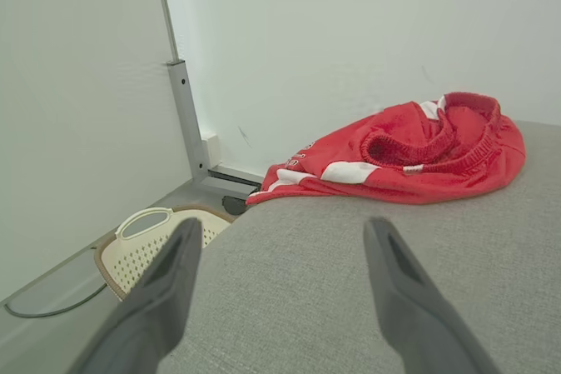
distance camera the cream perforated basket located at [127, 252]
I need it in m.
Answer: It's 0.752 meters away.
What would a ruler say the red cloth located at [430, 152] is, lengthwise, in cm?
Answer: 28.2 centimeters or so.
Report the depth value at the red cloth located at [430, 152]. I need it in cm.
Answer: It's roughly 39.0 centimeters from the lens.
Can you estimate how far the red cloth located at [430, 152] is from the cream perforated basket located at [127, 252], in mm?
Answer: 571 millimeters
